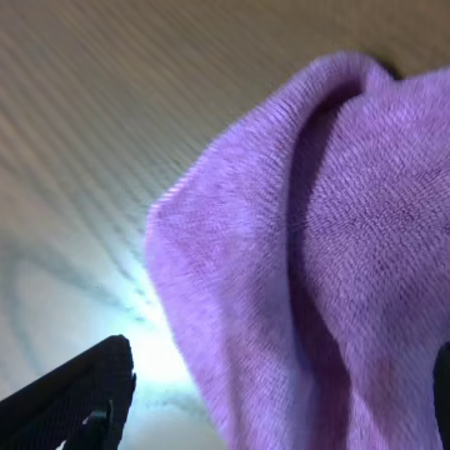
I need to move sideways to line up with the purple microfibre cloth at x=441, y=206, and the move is 5 cm right.
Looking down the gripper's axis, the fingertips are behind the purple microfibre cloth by 6 cm.
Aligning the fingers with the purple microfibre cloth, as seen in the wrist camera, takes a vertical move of 2 cm up.
